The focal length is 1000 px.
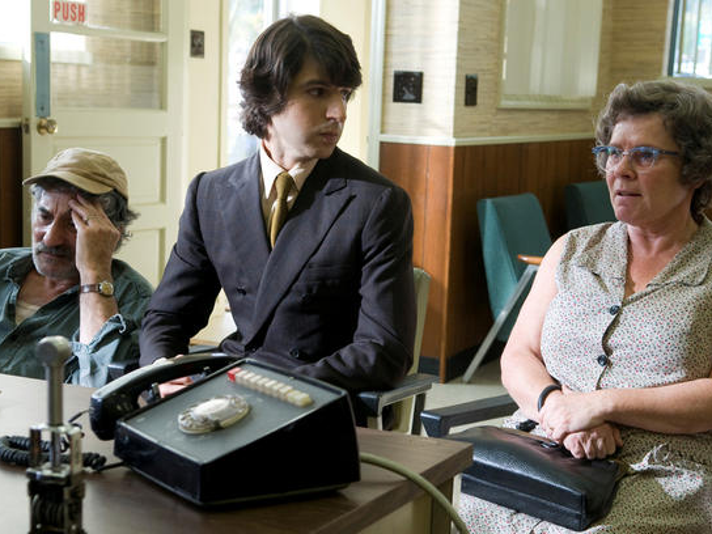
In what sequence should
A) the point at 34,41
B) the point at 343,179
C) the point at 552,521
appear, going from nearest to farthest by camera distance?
the point at 552,521
the point at 343,179
the point at 34,41

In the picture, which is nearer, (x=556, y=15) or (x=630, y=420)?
(x=630, y=420)

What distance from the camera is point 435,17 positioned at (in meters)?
4.43

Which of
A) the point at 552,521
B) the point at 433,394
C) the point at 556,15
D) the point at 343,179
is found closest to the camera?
the point at 552,521

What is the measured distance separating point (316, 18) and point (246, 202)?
411 mm

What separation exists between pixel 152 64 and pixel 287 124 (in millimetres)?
2467

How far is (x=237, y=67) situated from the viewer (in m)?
6.20

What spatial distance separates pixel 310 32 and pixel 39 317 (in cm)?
96

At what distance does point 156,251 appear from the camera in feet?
14.5

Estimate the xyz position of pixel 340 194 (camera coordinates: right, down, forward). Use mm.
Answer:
(-31, -150, 2079)

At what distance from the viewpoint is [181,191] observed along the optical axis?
4614mm

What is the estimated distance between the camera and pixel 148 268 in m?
4.40

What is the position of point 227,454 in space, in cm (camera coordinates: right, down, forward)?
(-13, 19, 101)

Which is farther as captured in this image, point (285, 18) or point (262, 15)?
point (262, 15)

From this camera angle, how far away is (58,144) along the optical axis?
3.76 m

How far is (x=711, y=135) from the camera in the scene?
2018mm

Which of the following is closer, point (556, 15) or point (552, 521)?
point (552, 521)

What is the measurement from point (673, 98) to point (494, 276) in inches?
98.5

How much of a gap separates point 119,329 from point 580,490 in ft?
3.57

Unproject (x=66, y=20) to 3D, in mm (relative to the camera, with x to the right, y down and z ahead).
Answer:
(-1101, -937, 3822)

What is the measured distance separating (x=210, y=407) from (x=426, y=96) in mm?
3580

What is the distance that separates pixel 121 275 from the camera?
2.47 metres

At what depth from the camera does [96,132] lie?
13.1 feet
